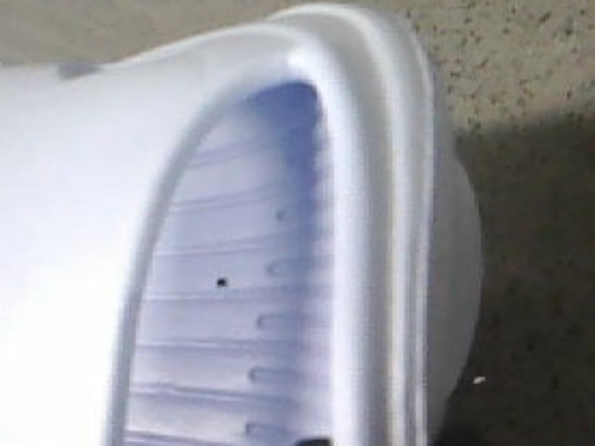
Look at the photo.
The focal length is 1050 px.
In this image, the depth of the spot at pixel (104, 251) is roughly 129 millimetres.
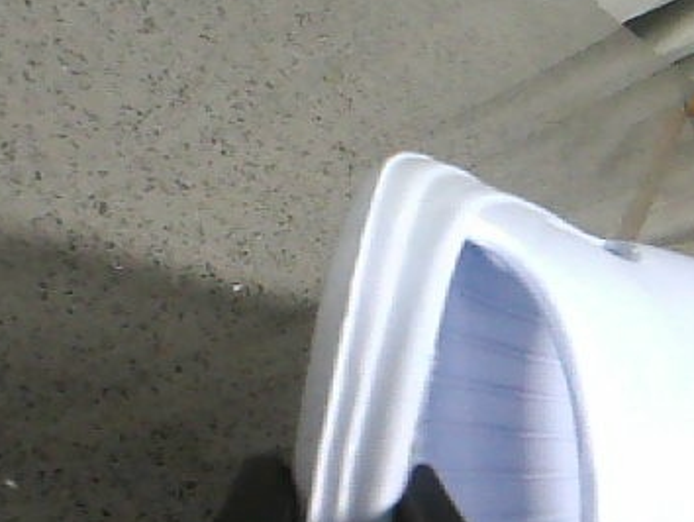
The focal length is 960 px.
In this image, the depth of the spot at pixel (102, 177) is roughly 297 millimetres.
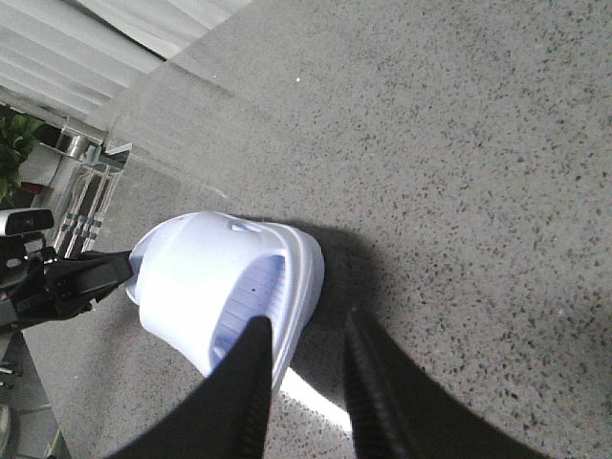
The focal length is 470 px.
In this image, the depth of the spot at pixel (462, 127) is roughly 273 millimetres.
